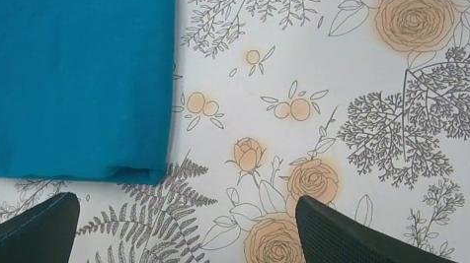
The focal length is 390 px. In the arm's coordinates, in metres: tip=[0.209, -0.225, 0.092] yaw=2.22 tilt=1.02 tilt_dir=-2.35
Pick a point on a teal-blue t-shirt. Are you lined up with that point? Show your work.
Teal-blue t-shirt: pixel (27, 35)
Spot straight below the gripper: (215, 204)
Gap right in the image ≈ -0.121 m
Gap up in the image ≈ 0.108 m
Image right, in the arm's axes = (cos(yaw), sin(yaw)) = (cos(2.22), sin(2.22)) = (-0.605, 0.797)
Image up, in the arm's axes = (-sin(yaw), cos(yaw)) = (-0.797, -0.605)
Move = gap right × image right + gap up × image up = -0.121 × (-0.605, 0.797) + 0.108 × (-0.797, -0.605) = (-0.013, -0.162) m
Goal = tip + move = (0.209, -0.225) + (-0.013, -0.162) = (0.196, -0.387) m
Length of the move = √((-0.013)² + (-0.162)²) = 0.163 m
Lined up (within 0.02 m)? 0.163 ≥ 0.02, so no
